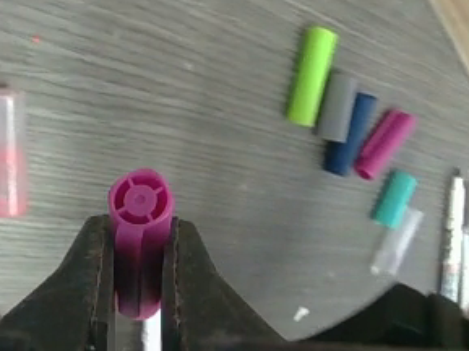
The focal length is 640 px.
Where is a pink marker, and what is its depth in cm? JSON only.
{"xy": [4, 106], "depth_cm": 18.4}
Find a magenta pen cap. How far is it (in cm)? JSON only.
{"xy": [396, 125], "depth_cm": 32.3}
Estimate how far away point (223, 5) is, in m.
0.240
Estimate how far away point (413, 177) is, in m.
0.366
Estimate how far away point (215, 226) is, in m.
0.271
